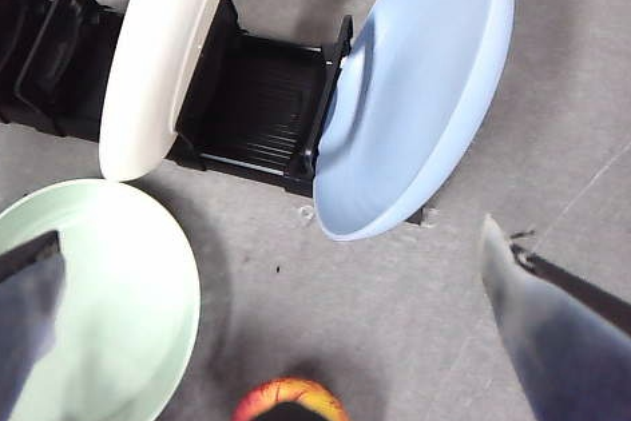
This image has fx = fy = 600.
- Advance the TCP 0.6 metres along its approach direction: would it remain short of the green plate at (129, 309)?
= nope
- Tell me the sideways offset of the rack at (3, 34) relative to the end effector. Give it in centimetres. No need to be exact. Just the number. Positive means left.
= 21
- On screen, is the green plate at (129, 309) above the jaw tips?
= nope
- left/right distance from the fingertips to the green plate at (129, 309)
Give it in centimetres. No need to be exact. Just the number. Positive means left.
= 11
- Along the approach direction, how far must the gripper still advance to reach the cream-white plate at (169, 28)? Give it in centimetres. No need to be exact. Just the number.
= 18
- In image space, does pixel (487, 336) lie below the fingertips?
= yep
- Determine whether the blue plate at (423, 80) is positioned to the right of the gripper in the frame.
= yep
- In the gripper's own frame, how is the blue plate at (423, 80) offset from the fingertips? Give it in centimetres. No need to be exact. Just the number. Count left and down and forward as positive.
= -9, 3, 23
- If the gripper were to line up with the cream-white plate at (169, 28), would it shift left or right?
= left
